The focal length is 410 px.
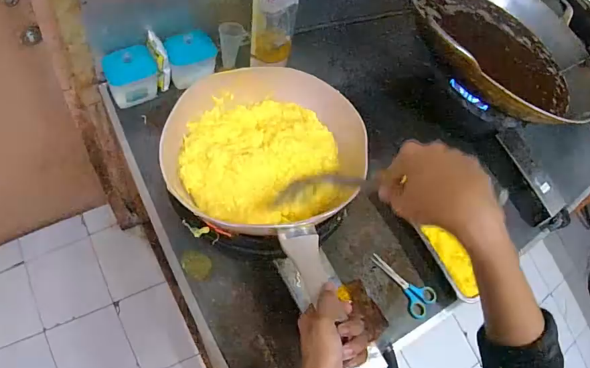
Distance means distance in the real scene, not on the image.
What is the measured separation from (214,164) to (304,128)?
0.543 feet

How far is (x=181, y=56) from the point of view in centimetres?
82.9

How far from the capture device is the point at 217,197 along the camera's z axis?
0.571 metres

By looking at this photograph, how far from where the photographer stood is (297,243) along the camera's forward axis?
19.79 inches

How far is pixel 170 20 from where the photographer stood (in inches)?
31.71

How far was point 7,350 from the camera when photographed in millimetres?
1148

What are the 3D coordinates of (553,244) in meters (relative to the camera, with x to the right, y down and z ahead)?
(1.334, 0.283, 1.786)

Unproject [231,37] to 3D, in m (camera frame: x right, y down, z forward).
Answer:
(-0.130, -0.318, 0.847)

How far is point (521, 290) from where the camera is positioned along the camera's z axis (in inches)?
11.93

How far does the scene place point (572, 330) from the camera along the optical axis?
1.583m

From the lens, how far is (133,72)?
76.7cm

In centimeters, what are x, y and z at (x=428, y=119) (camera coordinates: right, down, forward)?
(32.5, -15.7, 95.6)

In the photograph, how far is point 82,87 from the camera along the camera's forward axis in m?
0.821
